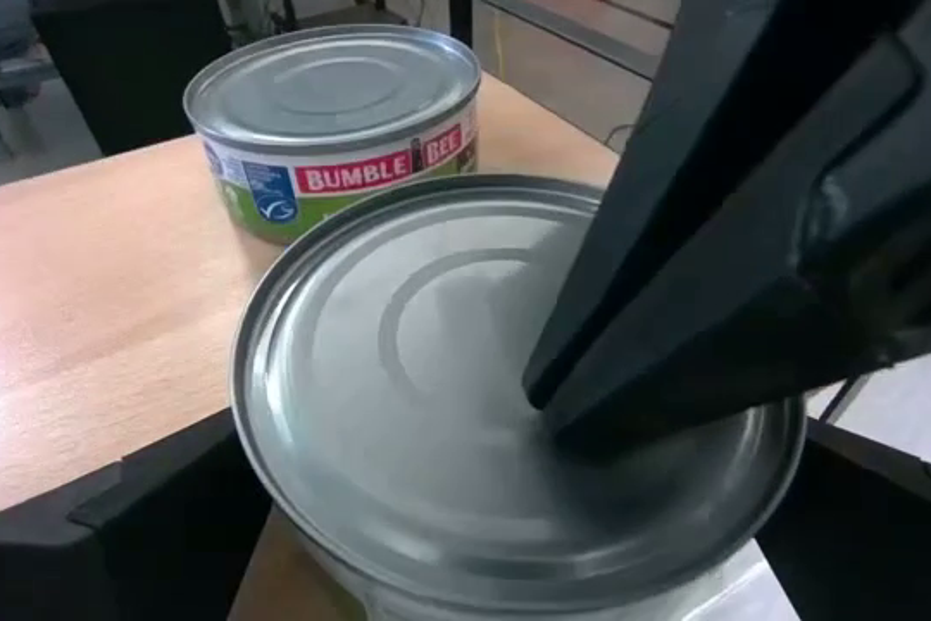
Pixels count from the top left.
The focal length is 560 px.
[request] vertical gripper-frame offset to the silver-lidded can located at 464,397? No need to be exact.
[reply] Up 13 millimetres.
[request] camera to the green label located at 278,199 distance pls
No need to be exact.
[reply] ~152 millimetres.
[request] Align with the green label located at 278,199: left or right?
[reply] Left.
[request] What's the sideways correction so the jaws line up with the silver-lidded can located at 464,397? No need to be exact.
[reply] Left 8 millimetres.
[request] which way in the cam pic up or down so the jaws face the green label located at 278,199
[reply] Up.
